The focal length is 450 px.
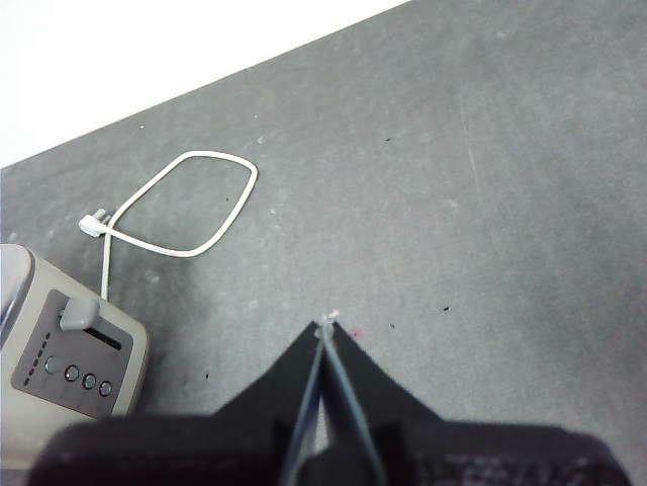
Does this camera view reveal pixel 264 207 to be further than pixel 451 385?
Yes

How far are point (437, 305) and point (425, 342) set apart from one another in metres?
0.038

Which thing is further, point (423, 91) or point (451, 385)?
point (423, 91)

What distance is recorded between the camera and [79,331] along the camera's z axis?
394 millimetres

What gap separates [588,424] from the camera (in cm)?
33.6

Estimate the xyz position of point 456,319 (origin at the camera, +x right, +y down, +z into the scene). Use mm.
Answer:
(112, 70, 411)

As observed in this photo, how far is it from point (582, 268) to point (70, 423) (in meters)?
0.452

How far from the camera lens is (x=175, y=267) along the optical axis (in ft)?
1.834

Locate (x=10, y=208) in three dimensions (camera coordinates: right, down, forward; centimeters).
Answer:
(-52.7, -5.5, 75.1)

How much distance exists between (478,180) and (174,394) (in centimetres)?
38.4

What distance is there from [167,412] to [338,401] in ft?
1.345

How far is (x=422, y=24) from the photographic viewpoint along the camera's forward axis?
67.1cm

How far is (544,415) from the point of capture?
348 millimetres

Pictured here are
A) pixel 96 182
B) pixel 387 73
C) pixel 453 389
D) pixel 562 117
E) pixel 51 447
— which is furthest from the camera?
pixel 96 182

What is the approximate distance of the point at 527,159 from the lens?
48.1cm

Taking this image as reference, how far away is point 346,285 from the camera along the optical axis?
1.536ft

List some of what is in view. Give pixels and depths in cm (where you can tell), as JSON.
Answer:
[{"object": "looped white cord", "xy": [191, 203]}, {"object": "button", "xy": [72, 373], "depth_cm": 37.9}]

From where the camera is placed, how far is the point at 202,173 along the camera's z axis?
0.644m
